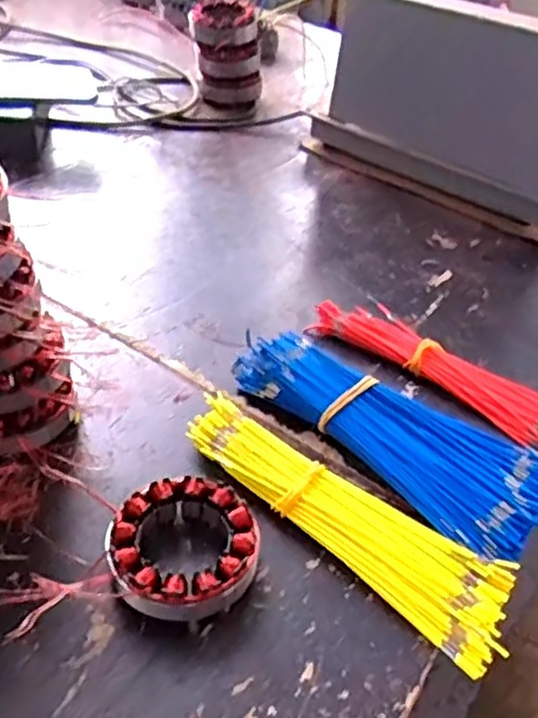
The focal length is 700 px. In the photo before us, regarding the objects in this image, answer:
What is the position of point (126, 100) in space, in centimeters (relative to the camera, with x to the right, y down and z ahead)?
(-18.4, -33.5, 94.1)

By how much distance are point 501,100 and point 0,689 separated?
27.76 inches

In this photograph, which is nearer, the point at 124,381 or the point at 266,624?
the point at 266,624

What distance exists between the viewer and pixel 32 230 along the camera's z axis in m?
0.697

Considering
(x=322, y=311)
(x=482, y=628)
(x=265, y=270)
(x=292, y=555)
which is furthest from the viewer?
(x=265, y=270)

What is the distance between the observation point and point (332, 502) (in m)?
0.453

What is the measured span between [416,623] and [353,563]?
5.2 cm

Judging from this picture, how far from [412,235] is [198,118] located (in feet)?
1.143

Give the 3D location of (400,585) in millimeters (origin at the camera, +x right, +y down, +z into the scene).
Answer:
(80, 137, 418)

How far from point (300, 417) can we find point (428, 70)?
1.556 ft

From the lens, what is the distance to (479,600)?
411 mm

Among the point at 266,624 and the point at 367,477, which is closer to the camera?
the point at 266,624

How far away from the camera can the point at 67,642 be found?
39.1 centimetres

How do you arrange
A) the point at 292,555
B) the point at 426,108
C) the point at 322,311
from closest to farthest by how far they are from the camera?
the point at 292,555, the point at 322,311, the point at 426,108

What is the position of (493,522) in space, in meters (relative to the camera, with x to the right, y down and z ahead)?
(0.148, 0.108, 0.454)

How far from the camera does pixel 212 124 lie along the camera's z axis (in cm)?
93.3

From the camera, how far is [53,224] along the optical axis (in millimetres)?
716

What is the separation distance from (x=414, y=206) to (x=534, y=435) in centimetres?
37.9

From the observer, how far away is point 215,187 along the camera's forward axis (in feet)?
2.674

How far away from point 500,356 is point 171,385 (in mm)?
294

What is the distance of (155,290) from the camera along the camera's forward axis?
639 millimetres

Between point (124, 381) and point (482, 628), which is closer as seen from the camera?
point (482, 628)

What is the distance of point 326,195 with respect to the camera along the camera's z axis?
830 millimetres
